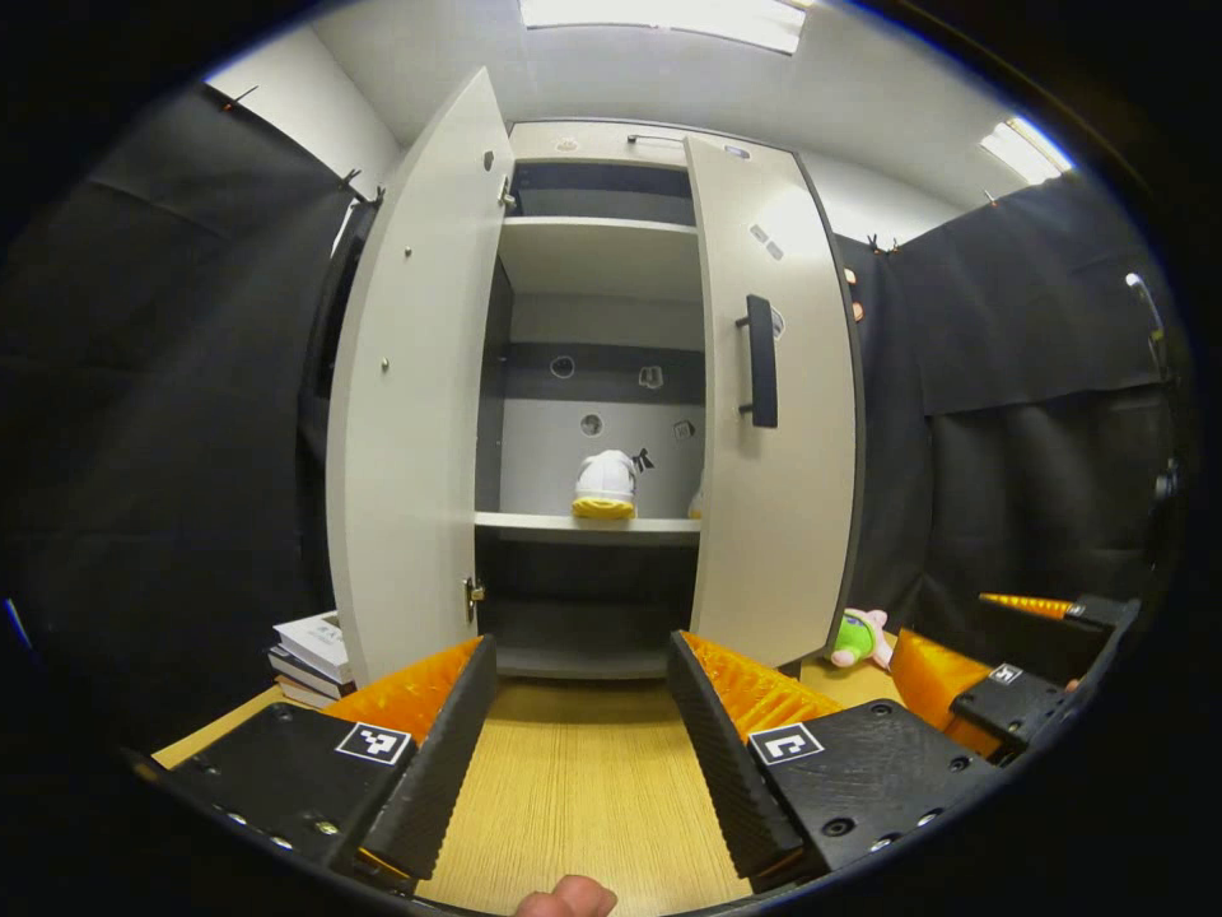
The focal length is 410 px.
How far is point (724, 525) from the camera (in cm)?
37.1
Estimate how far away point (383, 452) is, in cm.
24.4
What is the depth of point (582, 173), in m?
0.508
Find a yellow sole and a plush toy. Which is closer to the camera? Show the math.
Yellow sole: pixel (589, 507), depth ~ 41.6 cm
Plush toy: pixel (861, 641), depth ~ 51.3 cm
Compare the depths: 41.6 < 51.3
Closer: yellow sole
